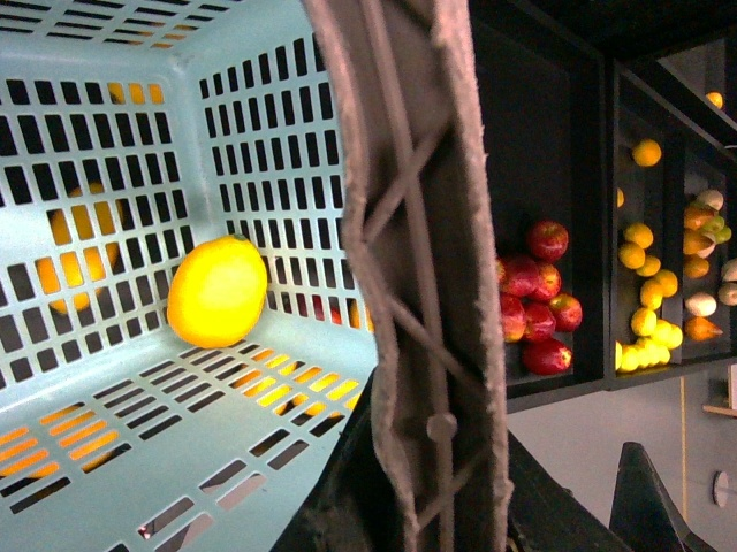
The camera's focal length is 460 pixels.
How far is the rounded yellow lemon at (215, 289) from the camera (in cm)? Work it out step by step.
Real size ≈ 6.0 cm
Edges: (172, 279), (264, 302)
Apparent size = √((264 − 172)² + (302 − 279)²) = 95 px
Depth = focal length × real size / apparent size = 460 × 6.0 / 95 = 29.1 cm
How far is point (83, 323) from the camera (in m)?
0.28
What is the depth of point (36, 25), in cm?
22.3
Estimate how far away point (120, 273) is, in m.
0.30
